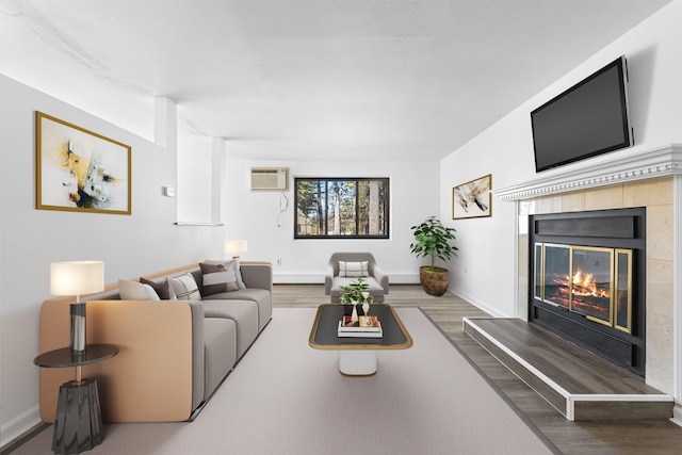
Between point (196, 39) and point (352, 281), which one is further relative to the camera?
point (352, 281)

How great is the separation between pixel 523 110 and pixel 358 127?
2.03 m

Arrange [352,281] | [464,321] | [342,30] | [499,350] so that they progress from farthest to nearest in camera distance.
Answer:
[352,281]
[464,321]
[499,350]
[342,30]

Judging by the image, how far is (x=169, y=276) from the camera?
10.2 feet

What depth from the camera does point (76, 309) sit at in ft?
6.25

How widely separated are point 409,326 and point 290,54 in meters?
3.22

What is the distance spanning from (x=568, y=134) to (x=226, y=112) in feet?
12.1

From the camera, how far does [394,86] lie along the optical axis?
3258 millimetres

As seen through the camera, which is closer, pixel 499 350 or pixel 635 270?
pixel 635 270

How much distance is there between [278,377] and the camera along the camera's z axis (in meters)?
2.64

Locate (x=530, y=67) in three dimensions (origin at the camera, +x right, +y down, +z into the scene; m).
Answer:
(1.67, -1.41, 2.86)

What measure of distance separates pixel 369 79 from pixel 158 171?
2.42 m

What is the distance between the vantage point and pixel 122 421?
6.68 ft

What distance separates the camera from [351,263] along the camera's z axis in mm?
5332

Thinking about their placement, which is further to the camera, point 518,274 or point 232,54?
point 518,274

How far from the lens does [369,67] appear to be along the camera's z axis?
9.42 feet

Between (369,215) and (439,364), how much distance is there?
431cm

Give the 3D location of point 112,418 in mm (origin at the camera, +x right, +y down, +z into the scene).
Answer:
(-1436, 1199, 2035)

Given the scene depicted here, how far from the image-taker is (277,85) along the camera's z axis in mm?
3246

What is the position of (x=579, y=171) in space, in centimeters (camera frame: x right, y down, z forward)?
(191, -45, 260)

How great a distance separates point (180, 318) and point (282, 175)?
486cm

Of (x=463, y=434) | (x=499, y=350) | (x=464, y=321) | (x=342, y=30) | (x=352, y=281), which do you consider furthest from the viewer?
(x=352, y=281)

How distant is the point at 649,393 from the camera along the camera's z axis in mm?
2092
